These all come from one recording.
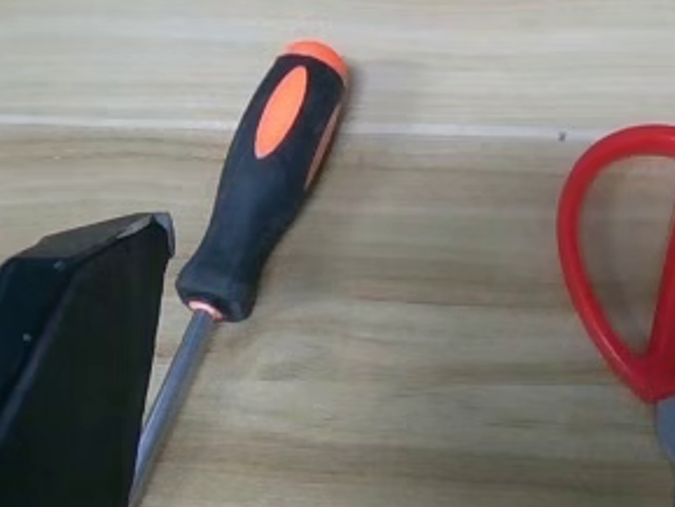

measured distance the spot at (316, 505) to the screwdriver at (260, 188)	8.1 cm.
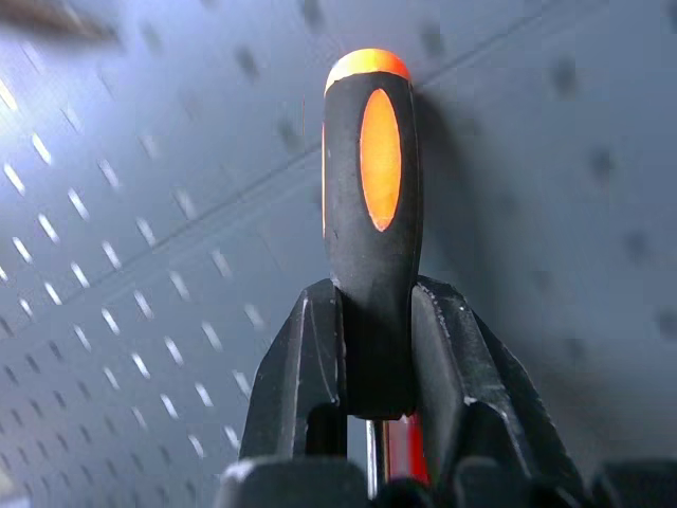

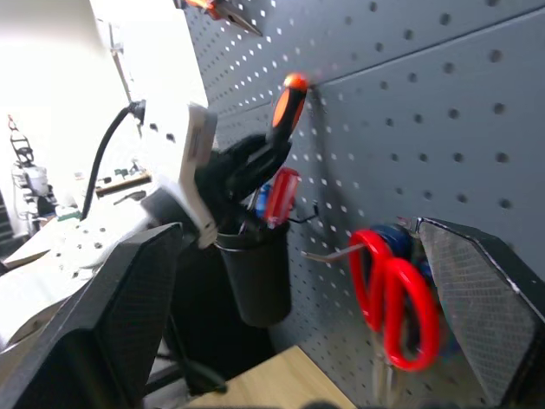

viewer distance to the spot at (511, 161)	16.9 cm.
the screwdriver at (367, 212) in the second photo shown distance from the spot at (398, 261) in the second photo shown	1.2 cm.
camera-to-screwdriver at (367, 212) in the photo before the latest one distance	8.7 cm.
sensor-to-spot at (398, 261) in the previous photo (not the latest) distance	8.6 cm.
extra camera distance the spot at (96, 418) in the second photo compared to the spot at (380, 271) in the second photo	10.6 cm.
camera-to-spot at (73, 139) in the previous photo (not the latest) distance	14.7 cm.
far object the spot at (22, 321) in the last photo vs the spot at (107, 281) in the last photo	The spot at (22, 321) in the last photo.
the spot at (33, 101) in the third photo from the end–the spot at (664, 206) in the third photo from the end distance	18.8 cm.
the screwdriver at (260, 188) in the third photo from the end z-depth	24.5 cm.
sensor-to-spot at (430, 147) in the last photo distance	21.0 cm.
